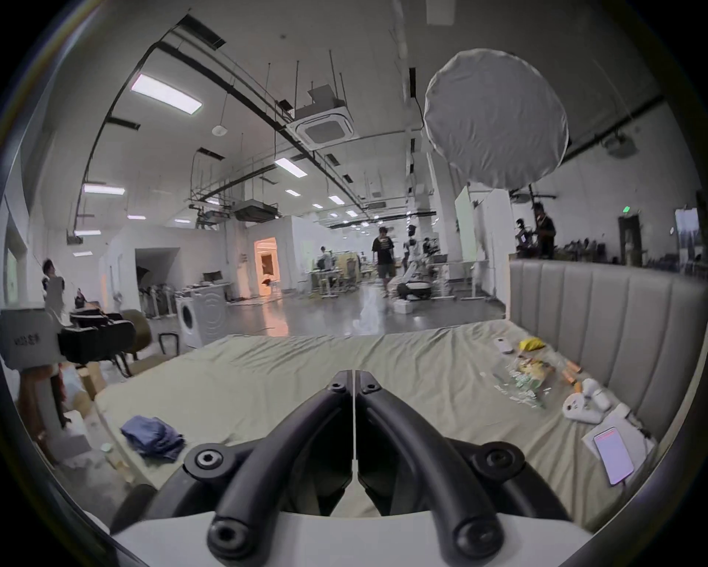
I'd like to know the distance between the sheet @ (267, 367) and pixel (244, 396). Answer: 0.22 meters
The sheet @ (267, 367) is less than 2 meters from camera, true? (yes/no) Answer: yes
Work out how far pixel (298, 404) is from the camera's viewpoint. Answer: 0.57 meters
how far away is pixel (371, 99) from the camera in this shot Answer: 3.27 meters
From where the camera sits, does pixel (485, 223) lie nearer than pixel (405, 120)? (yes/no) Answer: yes
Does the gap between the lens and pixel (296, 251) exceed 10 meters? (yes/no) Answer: no
